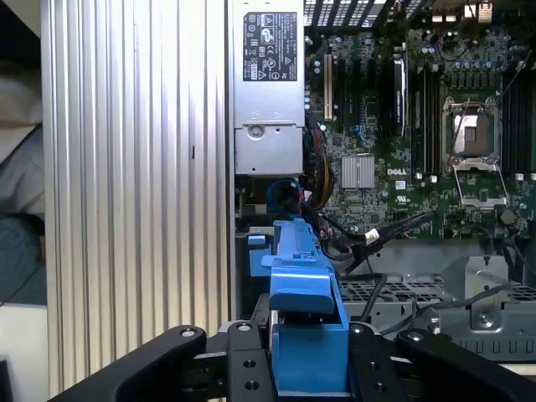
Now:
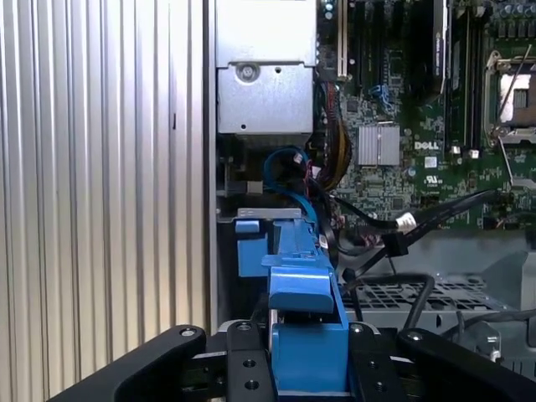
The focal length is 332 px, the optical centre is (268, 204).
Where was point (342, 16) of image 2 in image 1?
[327, 71]
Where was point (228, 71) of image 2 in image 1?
[242, 130]
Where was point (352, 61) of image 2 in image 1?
[335, 106]
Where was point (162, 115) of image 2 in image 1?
[183, 149]
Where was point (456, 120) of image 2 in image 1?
[418, 152]
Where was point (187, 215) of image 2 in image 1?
[204, 229]
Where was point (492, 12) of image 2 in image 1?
[444, 68]
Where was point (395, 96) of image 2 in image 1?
[371, 133]
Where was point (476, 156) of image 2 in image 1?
[435, 180]
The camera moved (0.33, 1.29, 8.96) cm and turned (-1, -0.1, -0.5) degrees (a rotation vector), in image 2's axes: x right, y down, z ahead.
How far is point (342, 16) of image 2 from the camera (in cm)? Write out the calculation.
Same point in image 1: (327, 71)
Lens distortion: small
Without the rotation = (327, 71) rotated by (1, 0.1, 0.5) degrees = (329, 65)
Parallax in y = 65 − 16 = 49 px
Pixels from centre = 65 − 204 = -139 px
Depth = (focal length × move down − pixels from centre × move ahead) ÷ parallax = (332 × 1.29 − (-139) × 8.96) ÷ 49 = (428.28 − (-1245.44)) ÷ 49 = 1673.72 ÷ 49 = 34.2 cm
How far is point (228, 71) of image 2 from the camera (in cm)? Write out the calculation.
Same point in image 1: (242, 130)
Lens distortion: small
Without the rotation = (242, 130) rotated by (1, 0.1, 0.5) degrees = (243, 124)
Parallax in y = 124 − 71 = 53 px
Pixels from centre = 124 − 204 = -80 px
Depth = (focal length × move down − pixels from centre × move ahead) ÷ parallax = (332 × 1.29 − (-80) × 8.96) ÷ 53 = (428.28 − (-716.8)) ÷ 53 = 1145.08 ÷ 53 = 21.6 cm
